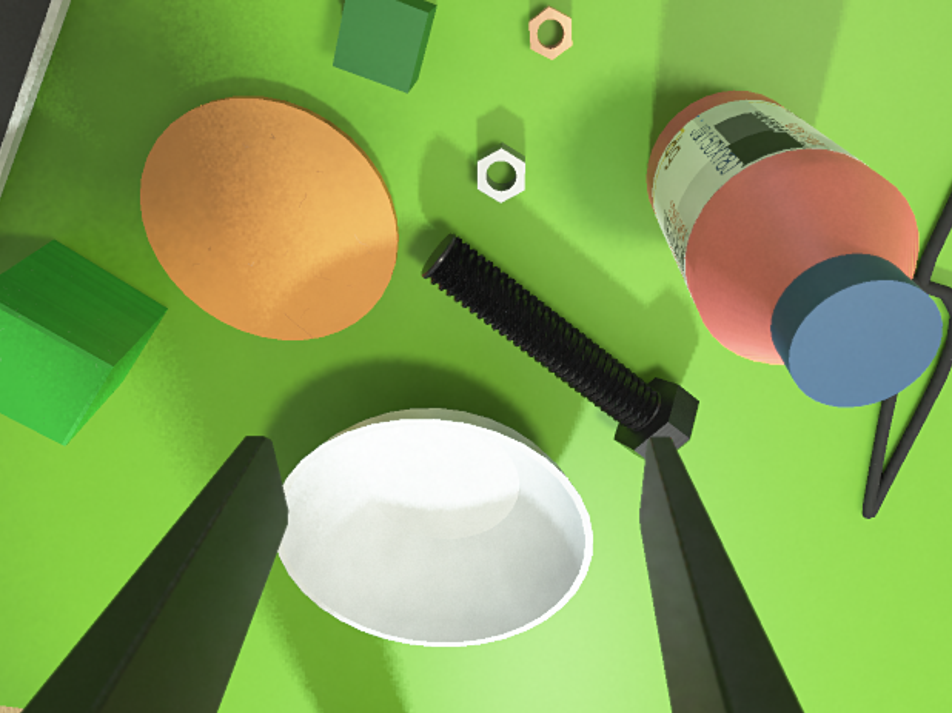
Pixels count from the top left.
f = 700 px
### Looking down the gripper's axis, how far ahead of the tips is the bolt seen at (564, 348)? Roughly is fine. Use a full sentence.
The approach depth from the fingertips to the bolt seen at (564, 348) is about 14 cm.

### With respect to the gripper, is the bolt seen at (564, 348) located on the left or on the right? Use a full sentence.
In this image, the bolt seen at (564, 348) sits on the gripper's right.

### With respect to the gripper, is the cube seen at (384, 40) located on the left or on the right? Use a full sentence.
In the photo, the cube seen at (384, 40) is found to the left of the gripper.

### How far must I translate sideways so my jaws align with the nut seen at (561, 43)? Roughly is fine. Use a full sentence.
Lining my fingers up with the nut seen at (561, 43) takes a sideways move of 2 cm right.

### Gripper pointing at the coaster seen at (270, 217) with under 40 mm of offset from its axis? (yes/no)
No.

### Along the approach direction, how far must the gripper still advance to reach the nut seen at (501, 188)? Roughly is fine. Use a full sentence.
The nut seen at (501, 188) lies ahead of the gripper tips, along the gripper axis, by 16 cm.

